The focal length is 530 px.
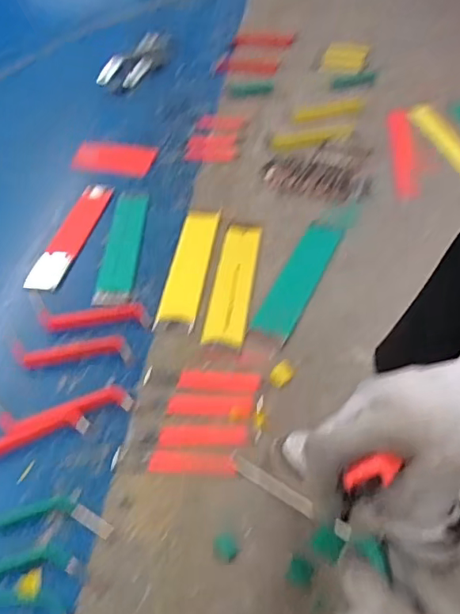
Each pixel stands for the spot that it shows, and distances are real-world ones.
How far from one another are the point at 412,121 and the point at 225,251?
76.9 cm

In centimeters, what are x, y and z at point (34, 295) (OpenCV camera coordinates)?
(-42.5, -2.4, 111.1)

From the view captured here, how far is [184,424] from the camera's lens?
0.889 metres

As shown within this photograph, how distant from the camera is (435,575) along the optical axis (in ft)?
1.052

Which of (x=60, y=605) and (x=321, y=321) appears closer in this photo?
(x=60, y=605)

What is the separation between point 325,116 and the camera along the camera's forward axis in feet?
5.142

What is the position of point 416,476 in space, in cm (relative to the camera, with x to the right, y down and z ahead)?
(10.5, 9.7, 31.4)

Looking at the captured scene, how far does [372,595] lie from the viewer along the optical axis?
0.976 ft

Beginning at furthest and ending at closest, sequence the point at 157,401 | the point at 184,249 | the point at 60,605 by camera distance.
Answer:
the point at 184,249 → the point at 157,401 → the point at 60,605

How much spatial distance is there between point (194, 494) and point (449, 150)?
3.784 feet

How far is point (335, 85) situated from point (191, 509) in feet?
4.692

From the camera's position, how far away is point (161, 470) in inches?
32.54

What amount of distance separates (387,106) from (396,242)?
0.638 m

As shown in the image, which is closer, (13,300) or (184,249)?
(13,300)

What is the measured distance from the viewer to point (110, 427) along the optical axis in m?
0.871

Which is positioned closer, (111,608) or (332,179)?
(111,608)

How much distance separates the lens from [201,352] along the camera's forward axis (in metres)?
1.006

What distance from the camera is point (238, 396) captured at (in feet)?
3.032

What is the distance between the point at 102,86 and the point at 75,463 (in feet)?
4.567

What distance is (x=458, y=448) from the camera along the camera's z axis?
0.314 meters

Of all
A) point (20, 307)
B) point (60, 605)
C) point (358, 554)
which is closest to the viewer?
point (358, 554)

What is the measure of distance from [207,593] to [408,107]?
1.453m

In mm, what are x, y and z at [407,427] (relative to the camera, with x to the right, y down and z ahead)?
(100, 70, 317)
